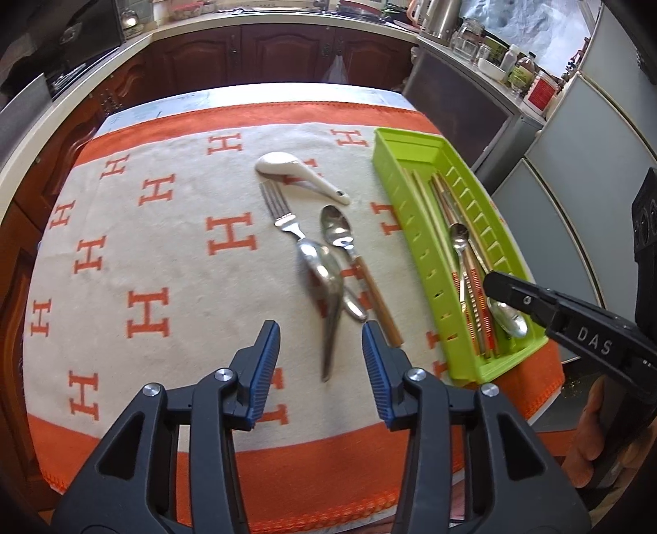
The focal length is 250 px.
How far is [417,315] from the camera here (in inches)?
8.55

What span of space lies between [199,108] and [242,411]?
45.7 centimetres

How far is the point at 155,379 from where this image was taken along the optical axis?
154 mm

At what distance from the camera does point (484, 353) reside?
20.0cm

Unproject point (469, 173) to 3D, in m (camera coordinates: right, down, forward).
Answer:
(0.190, -0.110, 0.273)

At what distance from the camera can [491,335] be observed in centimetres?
20.5

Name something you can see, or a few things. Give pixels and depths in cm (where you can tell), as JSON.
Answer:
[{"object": "fork", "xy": [279, 209], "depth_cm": 25.2}, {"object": "white ceramic spoon", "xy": [287, 168], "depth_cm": 26.3}, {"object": "wooden-handled spoon", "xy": [340, 234], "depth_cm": 23.9}, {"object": "cloth", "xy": [164, 246], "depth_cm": 21.3}, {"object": "fridge", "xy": [575, 185]}, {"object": "lime green tray", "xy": [412, 229], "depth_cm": 24.1}]

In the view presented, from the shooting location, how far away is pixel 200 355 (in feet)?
0.567

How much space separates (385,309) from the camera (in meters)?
0.208

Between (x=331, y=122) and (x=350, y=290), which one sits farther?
(x=331, y=122)

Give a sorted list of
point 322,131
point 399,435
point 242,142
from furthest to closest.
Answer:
point 322,131 → point 242,142 → point 399,435

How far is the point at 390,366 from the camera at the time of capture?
0.278 feet

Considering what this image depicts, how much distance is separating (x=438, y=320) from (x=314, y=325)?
0.113 metres

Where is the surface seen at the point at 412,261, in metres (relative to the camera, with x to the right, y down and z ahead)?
(0.092, 0.004, 0.246)

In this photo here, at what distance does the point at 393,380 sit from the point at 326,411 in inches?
4.70

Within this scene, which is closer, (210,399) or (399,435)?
(210,399)

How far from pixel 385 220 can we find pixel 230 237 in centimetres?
16.2

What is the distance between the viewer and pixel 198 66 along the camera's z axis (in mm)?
685
